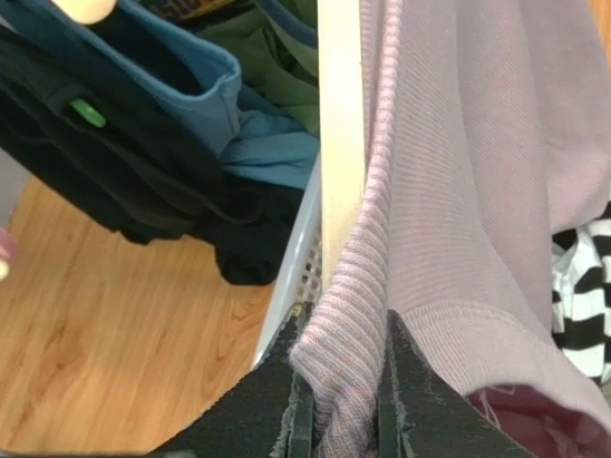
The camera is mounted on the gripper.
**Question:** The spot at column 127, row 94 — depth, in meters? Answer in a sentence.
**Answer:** Relative to the camera, the spot at column 127, row 94 sits at a depth of 0.434 meters.

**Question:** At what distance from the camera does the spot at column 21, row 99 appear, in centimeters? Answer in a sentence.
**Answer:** The spot at column 21, row 99 has a depth from the camera of 41.6 centimeters.

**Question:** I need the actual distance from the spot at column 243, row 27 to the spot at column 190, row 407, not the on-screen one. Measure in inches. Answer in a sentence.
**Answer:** Measured in 3D, the distance from the spot at column 243, row 27 to the spot at column 190, row 407 is 14.0 inches.

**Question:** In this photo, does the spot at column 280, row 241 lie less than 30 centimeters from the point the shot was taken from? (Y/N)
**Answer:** N

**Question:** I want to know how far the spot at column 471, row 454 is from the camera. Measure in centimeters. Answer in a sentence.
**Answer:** The spot at column 471, row 454 has a depth from the camera of 8.0 centimeters.

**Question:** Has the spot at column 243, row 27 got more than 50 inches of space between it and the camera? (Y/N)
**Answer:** N

